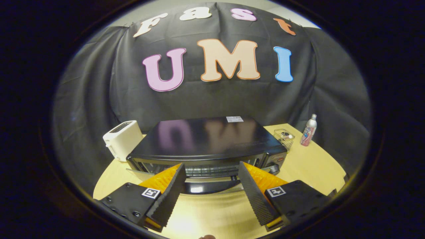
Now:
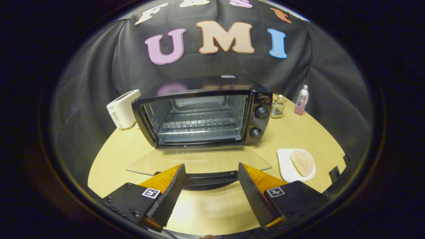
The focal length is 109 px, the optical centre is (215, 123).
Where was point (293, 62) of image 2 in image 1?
[299, 84]
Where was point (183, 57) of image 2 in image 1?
[184, 84]
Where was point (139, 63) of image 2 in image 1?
[137, 87]
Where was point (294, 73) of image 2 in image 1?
[299, 97]
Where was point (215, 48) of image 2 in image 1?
[219, 75]
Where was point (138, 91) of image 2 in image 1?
[136, 122]
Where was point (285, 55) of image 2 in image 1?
[291, 78]
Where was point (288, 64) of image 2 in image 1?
[293, 88]
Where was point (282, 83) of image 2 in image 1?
[288, 111]
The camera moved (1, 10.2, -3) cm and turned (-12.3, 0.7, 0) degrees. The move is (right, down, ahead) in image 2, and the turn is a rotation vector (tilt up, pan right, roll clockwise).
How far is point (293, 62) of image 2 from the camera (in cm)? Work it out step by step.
In image 1: (299, 84)
Lens distortion: too large to triangulate
Estimated depth ≈ 53.7 cm
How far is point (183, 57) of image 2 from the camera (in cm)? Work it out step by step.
In image 1: (184, 84)
Lens distortion: too large to triangulate
Estimated depth ≈ 53.2 cm
